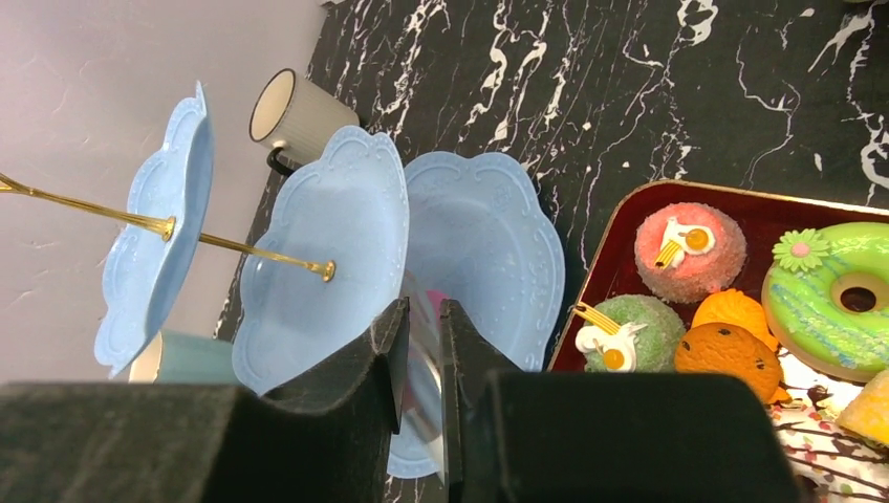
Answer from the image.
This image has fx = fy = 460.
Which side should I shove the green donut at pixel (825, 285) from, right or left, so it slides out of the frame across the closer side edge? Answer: Left
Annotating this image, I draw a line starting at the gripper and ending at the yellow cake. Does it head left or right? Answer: Right
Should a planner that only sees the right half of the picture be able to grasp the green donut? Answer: Yes
